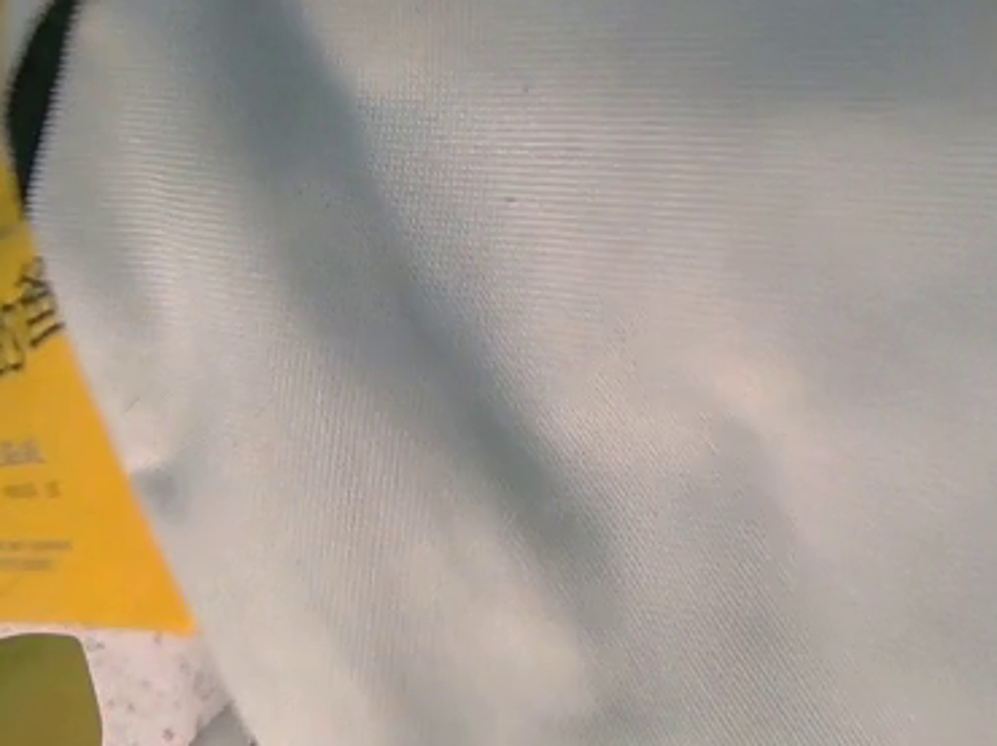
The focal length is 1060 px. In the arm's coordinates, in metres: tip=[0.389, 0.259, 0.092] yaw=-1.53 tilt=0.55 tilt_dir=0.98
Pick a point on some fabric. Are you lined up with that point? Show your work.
Fabric: at (715, 203)
Going straight down, the gripper lands at: (735, 502)
Offset right in the image ≈ -0.003 m
Offset up in the image ≈ 0.039 m
Image right, in the arm's axes = (cos(yaw), sin(yaw)) = (cos(-1.53), sin(-1.53)) = (0.041, -0.999)
Image up, in the arm's axes = (-sin(yaw), cos(yaw)) = (0.999, 0.041)
Move = offset right × image right + offset up × image up = -0.003 × (0.041, -0.999) + 0.039 × (0.999, 0.041) = (0.039, 0.005) m
Target = tip + move = (0.389, 0.259) + (0.039, 0.005) = (0.428, 0.264) m
Distance to move = √(0.039² + 0.005²) = 0.039 m
Lined up (within 0.02 m)? 0.039 ≥ 0.02, so no
